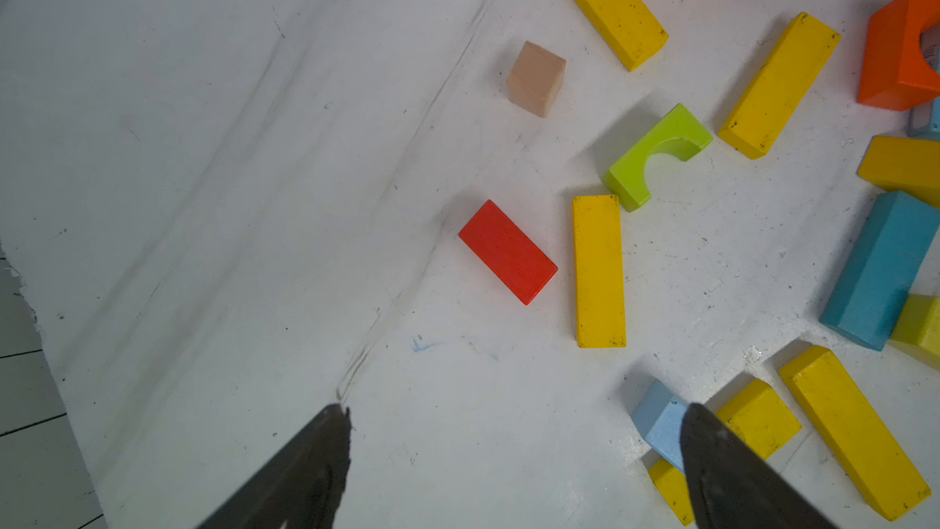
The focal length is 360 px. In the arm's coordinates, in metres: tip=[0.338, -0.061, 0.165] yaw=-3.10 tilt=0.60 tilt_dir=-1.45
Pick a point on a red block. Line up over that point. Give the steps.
Red block: at (508, 252)
Going straight down, the gripper lands at: (516, 324)
Error right in the image ~ -0.004 m
Error up in the image ~ 0.045 m
Image right, in the arm's axes = (cos(yaw), sin(yaw)) = (cos(-3.10), sin(-3.10)) = (-0.999, -0.042)
Image up, in the arm's axes = (-sin(yaw), cos(yaw)) = (0.042, -0.999)
Move = error right * image right + error up * image up = -0.004 * (-0.999, -0.042) + 0.045 * (0.042, -0.999) = (0.006, -0.045) m
New position = tip + move = (0.338, -0.061) + (0.006, -0.045) = (0.344, -0.106) m
Distance to move = sqrt(0.006**2 + (-0.045)**2) = 0.045 m
Lined up before moving (within 0.02 m)? 0.045 >= 0.02, so no
